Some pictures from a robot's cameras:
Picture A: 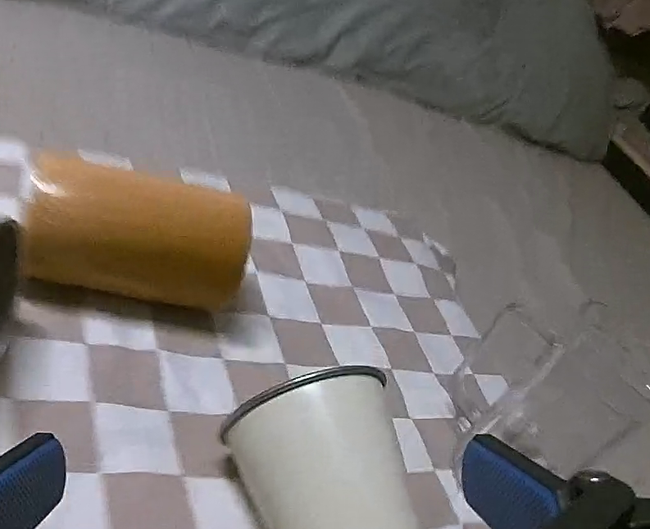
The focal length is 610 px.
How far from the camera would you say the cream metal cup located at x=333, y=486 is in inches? 9.5 inches
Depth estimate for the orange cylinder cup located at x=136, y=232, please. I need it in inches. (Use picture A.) 11.9 inches
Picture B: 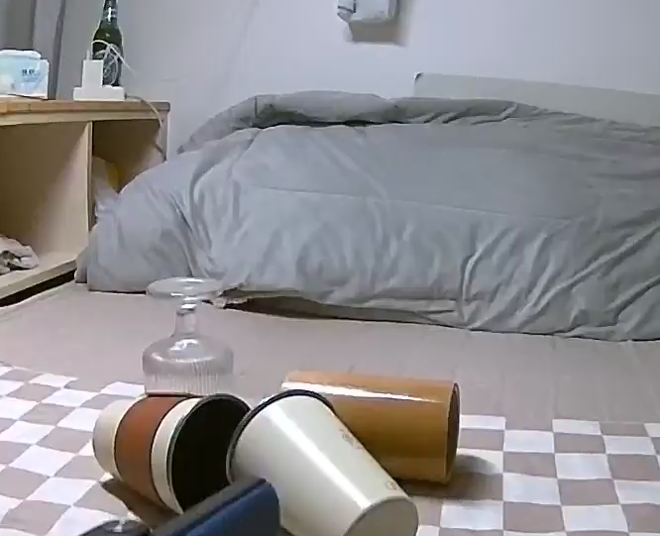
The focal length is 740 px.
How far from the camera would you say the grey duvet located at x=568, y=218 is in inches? 46.3 inches
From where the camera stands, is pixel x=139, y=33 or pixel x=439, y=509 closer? pixel x=439, y=509
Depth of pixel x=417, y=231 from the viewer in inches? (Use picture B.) 46.6 inches
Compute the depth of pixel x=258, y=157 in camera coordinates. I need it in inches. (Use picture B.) 52.1 inches
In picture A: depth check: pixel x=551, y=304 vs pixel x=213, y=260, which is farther pixel x=551, y=304
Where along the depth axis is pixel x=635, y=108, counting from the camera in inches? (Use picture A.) 61.4 inches
